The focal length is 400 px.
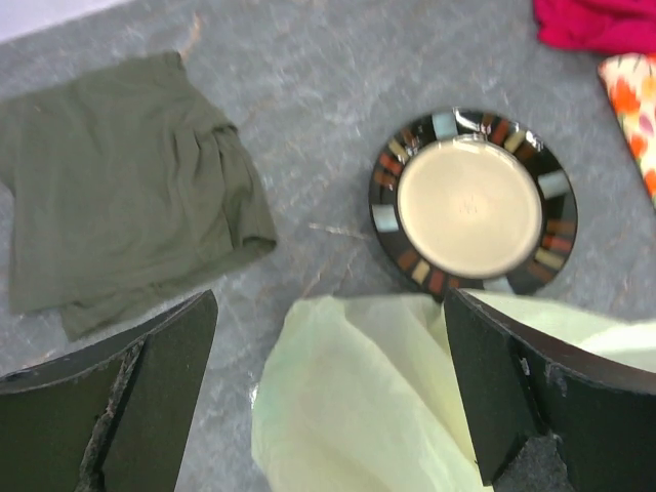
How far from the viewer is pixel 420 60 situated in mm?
499

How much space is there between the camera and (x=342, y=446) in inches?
9.67

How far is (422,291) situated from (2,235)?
0.442m

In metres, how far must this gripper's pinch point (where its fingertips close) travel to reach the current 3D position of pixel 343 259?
0.276

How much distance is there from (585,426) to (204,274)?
38.7cm

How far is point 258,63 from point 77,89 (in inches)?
8.06

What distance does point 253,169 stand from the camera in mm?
433

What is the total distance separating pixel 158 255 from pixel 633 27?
61.5 cm

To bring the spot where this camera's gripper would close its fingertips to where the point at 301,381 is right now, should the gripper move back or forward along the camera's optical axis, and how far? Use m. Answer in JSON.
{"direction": "forward", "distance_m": 0.158}

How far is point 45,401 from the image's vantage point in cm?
6.1

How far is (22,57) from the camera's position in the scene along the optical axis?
473 millimetres

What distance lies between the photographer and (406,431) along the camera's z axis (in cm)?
21.0

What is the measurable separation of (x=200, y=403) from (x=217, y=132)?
276mm

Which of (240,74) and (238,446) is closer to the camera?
(238,446)

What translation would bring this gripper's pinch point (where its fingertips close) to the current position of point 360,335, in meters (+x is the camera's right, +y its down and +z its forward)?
(0.021, 0.045, 0.139)

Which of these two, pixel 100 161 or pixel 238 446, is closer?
pixel 238 446

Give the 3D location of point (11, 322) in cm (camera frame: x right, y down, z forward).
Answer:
(-31.8, 7.4, 39.1)

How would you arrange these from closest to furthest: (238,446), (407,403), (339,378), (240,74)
(407,403) < (339,378) < (238,446) < (240,74)

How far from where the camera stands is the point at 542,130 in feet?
1.578

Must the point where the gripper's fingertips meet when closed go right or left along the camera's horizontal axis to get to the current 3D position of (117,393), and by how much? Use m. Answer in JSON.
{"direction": "left", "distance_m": 0.043}

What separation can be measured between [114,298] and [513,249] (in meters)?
0.409

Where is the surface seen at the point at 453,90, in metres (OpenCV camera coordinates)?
(0.147, -0.192, 0.490)

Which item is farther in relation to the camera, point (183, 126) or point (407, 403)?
point (183, 126)

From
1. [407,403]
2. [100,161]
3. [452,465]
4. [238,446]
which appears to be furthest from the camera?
[100,161]

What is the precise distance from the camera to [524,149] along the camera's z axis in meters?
0.448

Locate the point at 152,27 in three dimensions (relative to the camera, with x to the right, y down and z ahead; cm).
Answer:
(-22.6, -27.4, 49.4)

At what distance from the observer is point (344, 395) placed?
10.39 inches
